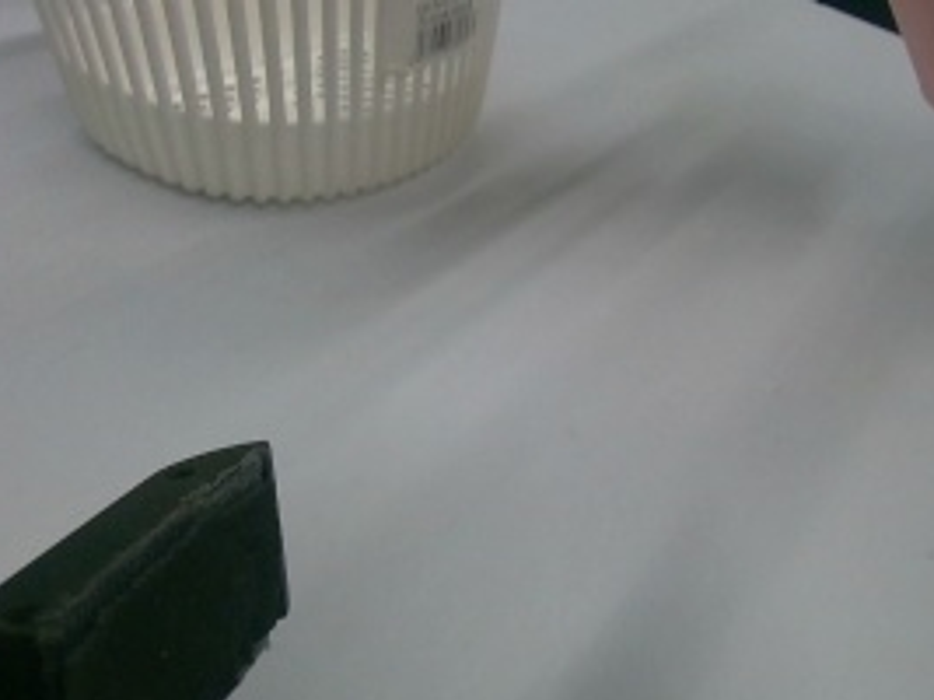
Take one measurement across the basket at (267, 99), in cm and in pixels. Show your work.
Real size ≈ 13.2 cm
Edge pixels: (71, 101), (480, 101)
Size in pixels = 480 − 71 = 409 px
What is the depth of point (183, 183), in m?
0.239
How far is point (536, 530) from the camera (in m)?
0.189
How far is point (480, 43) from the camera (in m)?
0.264
